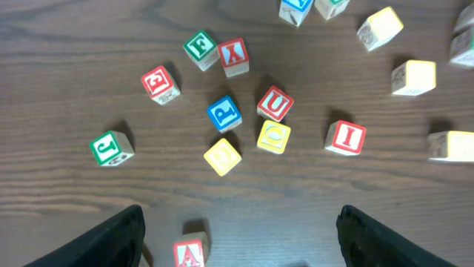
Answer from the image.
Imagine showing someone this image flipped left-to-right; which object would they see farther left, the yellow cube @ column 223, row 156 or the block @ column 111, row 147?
The yellow cube.
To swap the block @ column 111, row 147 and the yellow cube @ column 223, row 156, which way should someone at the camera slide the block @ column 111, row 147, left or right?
Right.
